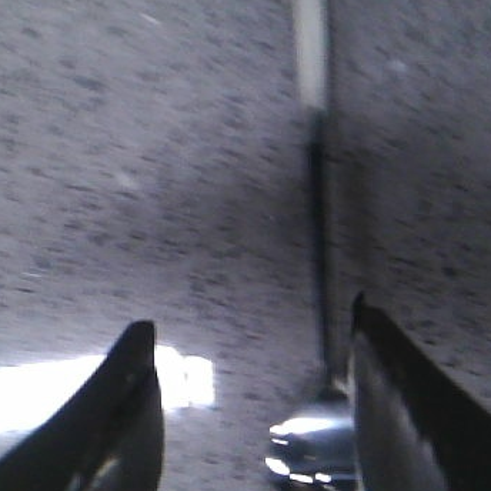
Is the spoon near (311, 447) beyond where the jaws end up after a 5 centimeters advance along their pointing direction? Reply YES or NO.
YES
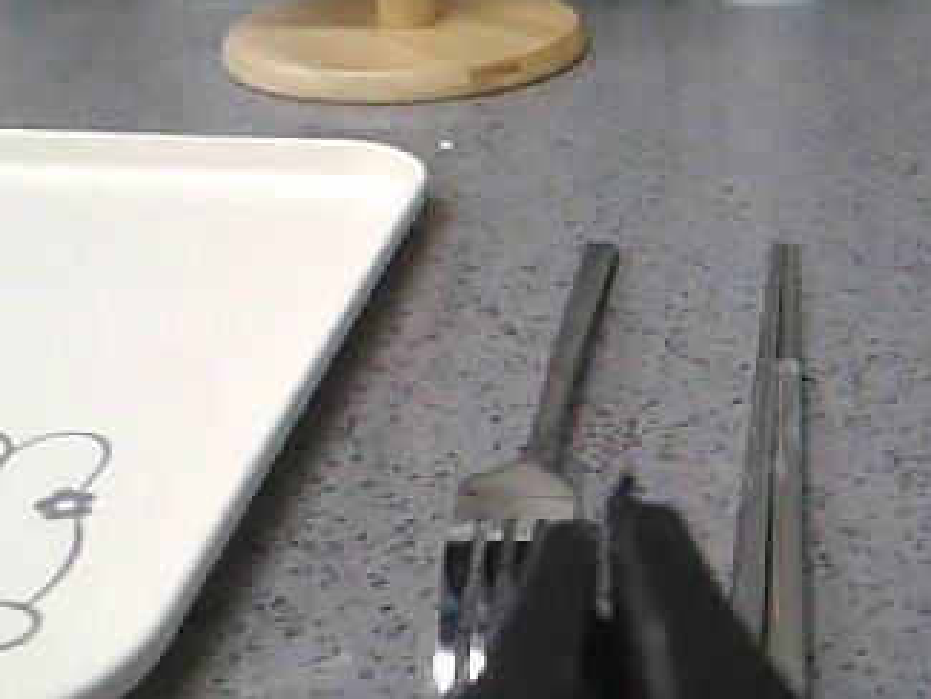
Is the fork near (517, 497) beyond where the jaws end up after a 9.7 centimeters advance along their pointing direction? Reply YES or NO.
YES
